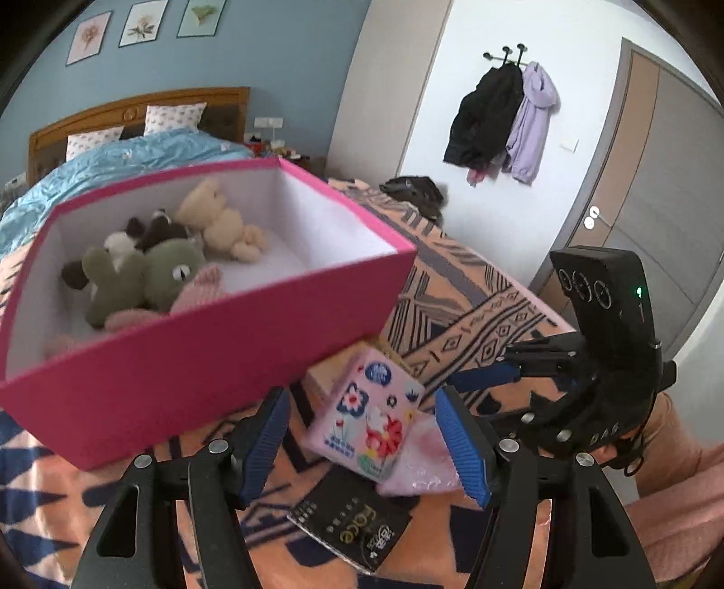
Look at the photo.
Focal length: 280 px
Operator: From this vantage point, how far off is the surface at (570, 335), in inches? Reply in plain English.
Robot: I'd estimate 7.3 inches.
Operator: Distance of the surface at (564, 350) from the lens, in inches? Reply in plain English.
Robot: 6.7 inches, roughly.
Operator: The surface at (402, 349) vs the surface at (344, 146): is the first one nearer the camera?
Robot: yes
